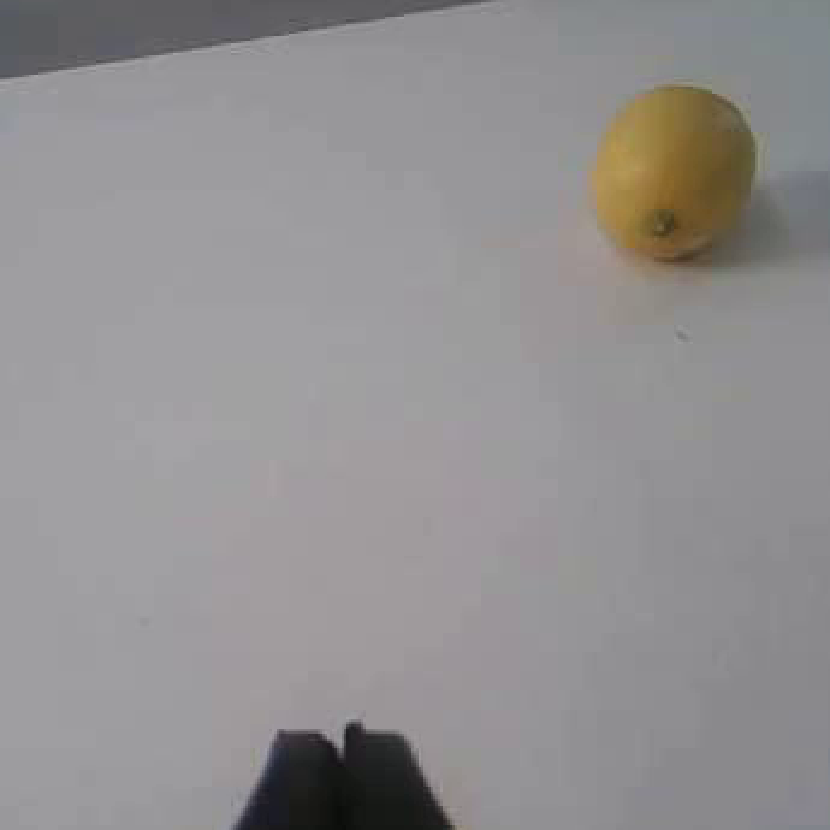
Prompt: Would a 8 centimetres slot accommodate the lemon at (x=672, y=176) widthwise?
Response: yes

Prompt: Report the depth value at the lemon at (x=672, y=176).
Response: 40.2 centimetres from the camera.

